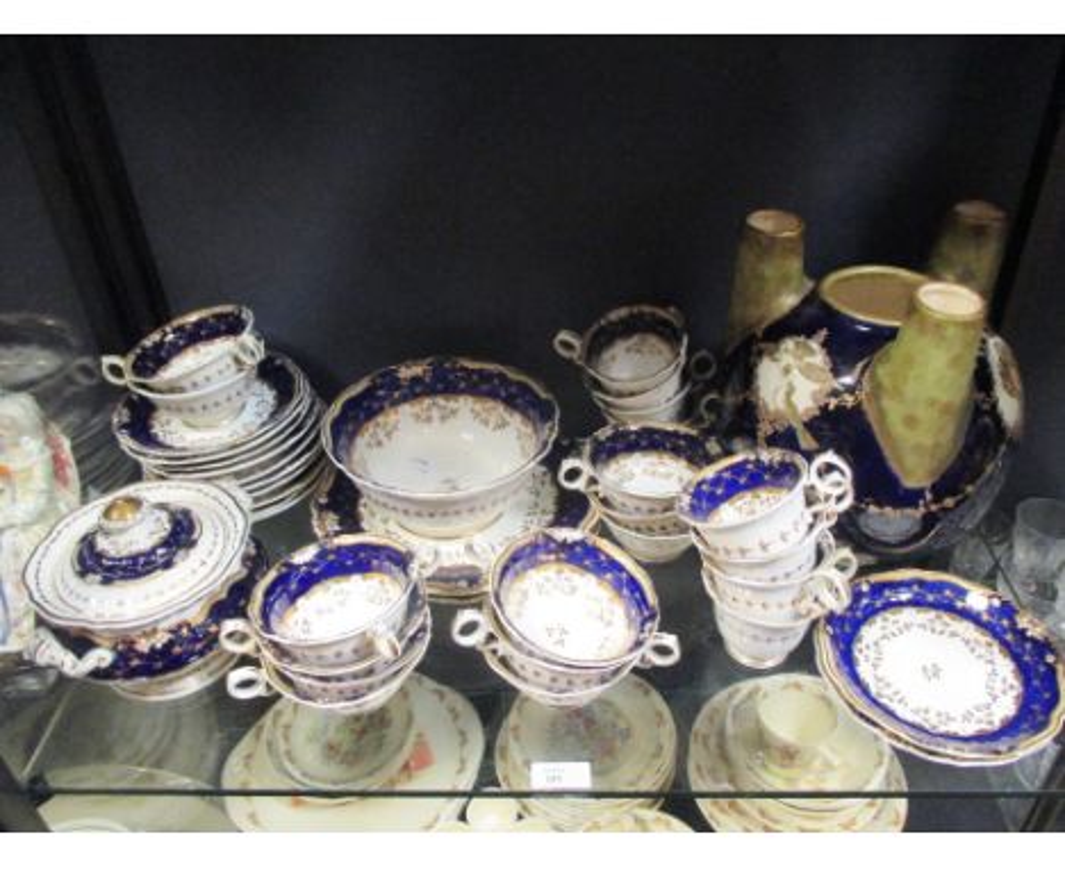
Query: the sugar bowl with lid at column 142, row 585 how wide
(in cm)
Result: 16 cm
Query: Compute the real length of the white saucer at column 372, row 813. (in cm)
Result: 17 cm
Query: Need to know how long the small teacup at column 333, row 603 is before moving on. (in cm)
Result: 14 cm
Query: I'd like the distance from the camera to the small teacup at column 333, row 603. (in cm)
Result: 93 cm
